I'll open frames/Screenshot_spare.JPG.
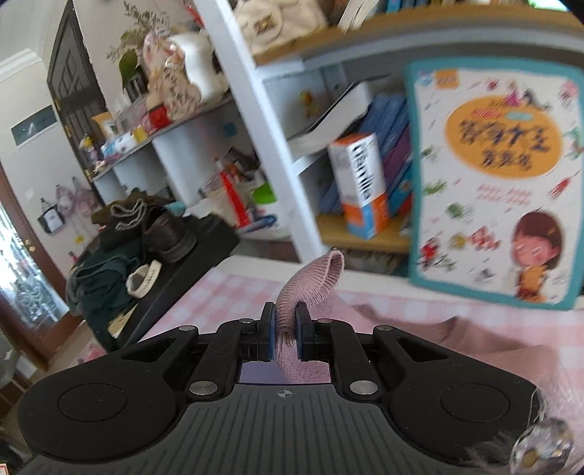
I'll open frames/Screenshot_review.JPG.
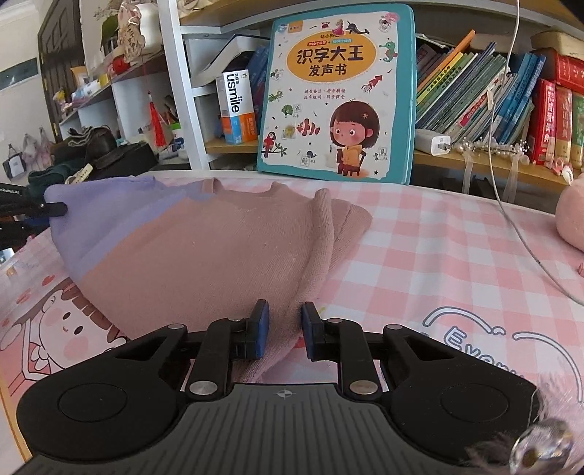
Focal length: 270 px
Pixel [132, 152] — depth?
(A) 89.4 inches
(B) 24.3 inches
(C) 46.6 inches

B

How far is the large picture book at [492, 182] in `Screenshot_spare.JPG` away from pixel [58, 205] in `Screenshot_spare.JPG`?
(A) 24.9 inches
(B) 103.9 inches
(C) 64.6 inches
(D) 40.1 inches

B

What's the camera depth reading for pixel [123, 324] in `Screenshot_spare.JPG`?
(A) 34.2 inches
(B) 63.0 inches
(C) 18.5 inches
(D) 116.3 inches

C

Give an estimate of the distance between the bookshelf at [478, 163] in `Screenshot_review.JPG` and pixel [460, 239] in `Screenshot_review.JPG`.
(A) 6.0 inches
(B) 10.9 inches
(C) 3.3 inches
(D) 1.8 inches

A

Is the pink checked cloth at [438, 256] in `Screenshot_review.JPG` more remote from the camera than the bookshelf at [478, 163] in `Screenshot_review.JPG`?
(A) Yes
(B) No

B

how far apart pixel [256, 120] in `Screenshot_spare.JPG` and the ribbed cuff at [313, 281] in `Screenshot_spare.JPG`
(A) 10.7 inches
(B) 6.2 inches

A

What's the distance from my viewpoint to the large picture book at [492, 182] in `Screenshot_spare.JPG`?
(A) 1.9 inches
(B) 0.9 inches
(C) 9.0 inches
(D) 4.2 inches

C

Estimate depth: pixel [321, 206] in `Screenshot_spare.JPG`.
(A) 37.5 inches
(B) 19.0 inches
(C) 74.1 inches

B

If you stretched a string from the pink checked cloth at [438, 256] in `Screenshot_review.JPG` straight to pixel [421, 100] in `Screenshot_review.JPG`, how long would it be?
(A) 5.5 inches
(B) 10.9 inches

B

